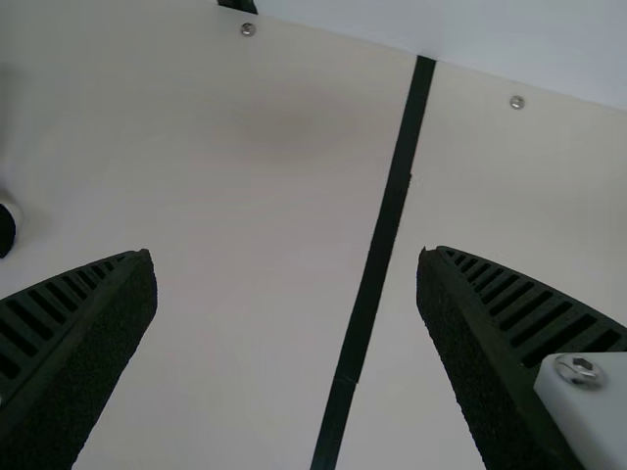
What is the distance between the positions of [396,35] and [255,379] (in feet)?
1.04

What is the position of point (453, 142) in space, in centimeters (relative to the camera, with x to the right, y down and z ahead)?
(12.3, -8.1, 34.0)

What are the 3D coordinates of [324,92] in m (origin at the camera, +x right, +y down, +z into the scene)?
(0.010, -0.128, 0.347)

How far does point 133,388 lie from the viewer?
298mm

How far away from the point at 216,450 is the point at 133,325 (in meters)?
0.24

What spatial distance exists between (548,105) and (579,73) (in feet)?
0.11

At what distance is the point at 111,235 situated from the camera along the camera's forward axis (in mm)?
320

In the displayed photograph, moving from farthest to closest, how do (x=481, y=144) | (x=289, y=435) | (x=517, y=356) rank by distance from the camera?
(x=481, y=144)
(x=289, y=435)
(x=517, y=356)

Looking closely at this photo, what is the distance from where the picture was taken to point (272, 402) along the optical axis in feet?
0.97

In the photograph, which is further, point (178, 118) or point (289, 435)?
point (178, 118)

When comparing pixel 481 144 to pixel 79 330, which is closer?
pixel 79 330

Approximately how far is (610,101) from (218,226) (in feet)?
1.20

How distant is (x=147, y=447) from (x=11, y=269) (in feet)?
0.60

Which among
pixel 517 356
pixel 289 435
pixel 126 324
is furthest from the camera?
pixel 289 435

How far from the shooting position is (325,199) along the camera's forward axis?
1.077 ft

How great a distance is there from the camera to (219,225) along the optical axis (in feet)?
1.06

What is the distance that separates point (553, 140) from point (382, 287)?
0.672 ft

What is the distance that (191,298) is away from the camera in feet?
1.02

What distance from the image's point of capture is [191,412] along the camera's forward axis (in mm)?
295

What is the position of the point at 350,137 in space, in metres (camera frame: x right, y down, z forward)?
(0.032, -0.085, 0.339)

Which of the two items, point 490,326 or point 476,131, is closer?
point 490,326

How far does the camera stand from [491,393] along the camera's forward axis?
70 mm

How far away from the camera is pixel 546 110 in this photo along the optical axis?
34.7cm
